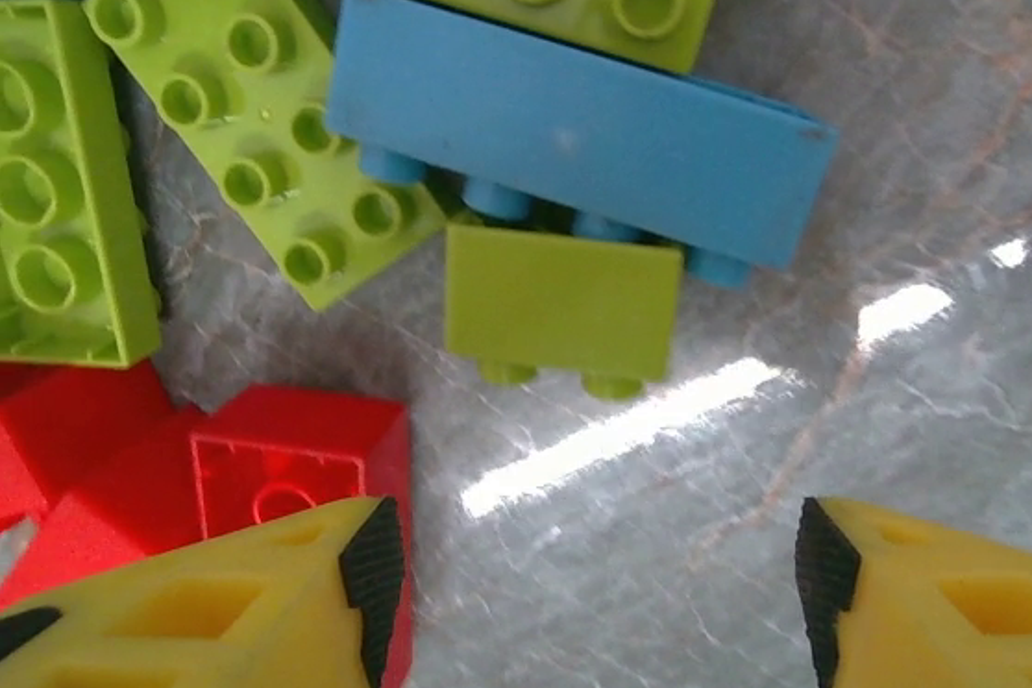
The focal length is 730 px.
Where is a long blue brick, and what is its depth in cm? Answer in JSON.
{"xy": [712, 167], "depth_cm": 8.9}
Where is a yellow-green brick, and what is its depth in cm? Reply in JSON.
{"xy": [211, 23], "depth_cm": 11.6}
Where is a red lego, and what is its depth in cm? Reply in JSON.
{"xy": [63, 417], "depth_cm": 12.4}
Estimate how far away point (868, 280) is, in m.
0.123
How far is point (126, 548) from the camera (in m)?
0.120
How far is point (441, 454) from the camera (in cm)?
14.4
